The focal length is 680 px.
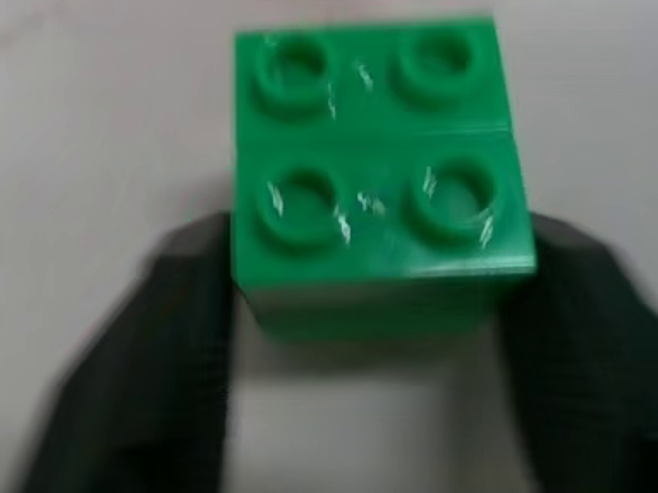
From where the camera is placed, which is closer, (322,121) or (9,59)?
(322,121)

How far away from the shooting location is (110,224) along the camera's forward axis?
0.112 metres

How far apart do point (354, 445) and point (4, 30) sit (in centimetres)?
10.0

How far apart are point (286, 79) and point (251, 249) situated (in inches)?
0.96

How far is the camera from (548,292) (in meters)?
0.081

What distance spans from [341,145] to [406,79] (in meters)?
0.012

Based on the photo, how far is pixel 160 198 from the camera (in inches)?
4.46

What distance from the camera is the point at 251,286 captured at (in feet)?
0.262

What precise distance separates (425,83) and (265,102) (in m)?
0.020

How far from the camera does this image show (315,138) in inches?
3.32

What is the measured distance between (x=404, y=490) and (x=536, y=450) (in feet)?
0.067

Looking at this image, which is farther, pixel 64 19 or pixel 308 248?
pixel 64 19

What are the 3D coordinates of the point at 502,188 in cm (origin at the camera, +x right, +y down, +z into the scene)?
(2.0, -0.7, 8.0)

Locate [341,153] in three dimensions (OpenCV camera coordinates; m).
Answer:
(0.001, -0.012, 0.084)

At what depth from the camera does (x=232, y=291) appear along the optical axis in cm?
9.3

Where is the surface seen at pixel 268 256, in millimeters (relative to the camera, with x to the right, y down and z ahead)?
(-7, 1, 80)

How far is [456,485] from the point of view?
96 mm

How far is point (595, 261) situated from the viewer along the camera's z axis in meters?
0.081

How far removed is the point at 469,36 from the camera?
0.285 ft

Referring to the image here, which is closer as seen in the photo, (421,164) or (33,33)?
(421,164)
